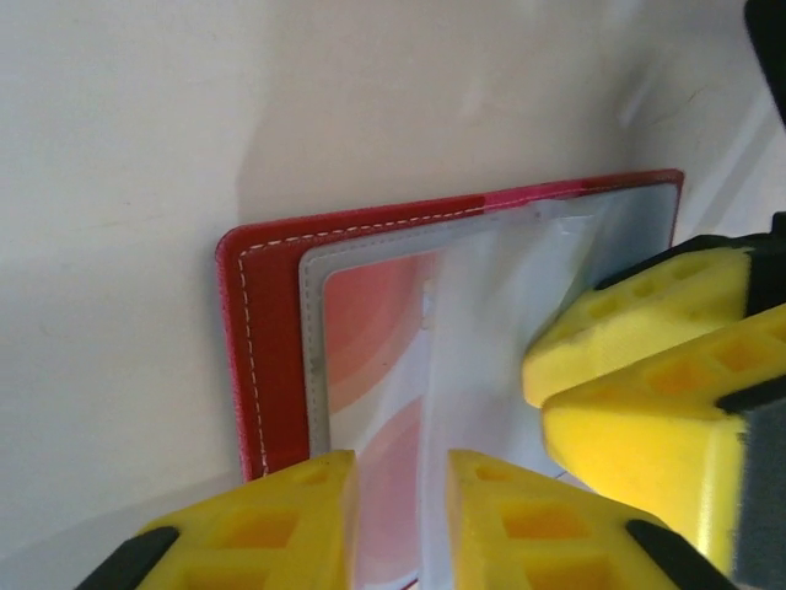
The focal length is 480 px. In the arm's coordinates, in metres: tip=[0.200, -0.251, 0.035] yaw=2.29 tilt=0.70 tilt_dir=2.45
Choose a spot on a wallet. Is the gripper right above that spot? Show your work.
Wallet: at (381, 325)
Where the gripper would land: (352, 434)
Error right in the image ≈ 0.008 m
Error up in the image ≈ 0.024 m
Image right, in the arm's axes = (cos(yaw), sin(yaw)) = (cos(2.29), sin(2.29)) = (-0.659, 0.752)
Image up, in the arm's axes = (-sin(yaw), cos(yaw)) = (-0.752, -0.659)
Move = error right * image right + error up * image up = 0.008 * (-0.659, 0.752) + 0.024 * (-0.752, -0.659) = (-0.023, -0.010) m
Target = tip + move = (0.200, -0.251) + (-0.023, -0.010) = (0.177, -0.261) m
Length of the move = sqrt((-0.023)^2 + (-0.010)^2) = 0.025 m
Lined up (within 0.02 m)? 0.025 >= 0.02, so no
